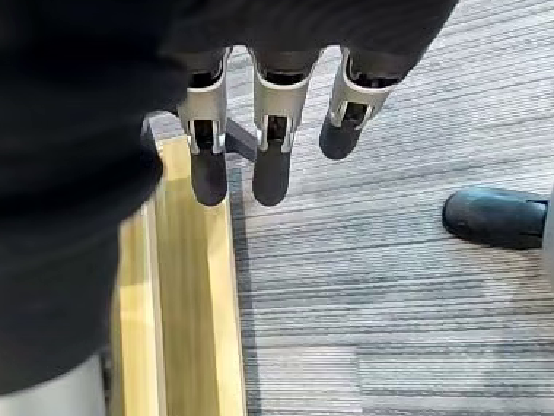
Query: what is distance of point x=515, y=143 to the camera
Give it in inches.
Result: 20.7 inches
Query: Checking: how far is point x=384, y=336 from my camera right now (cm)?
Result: 55.6 centimetres
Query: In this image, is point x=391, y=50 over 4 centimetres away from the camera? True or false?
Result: True
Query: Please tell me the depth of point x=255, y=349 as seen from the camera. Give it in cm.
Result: 60.6 centimetres
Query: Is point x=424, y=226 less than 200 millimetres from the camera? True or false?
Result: False
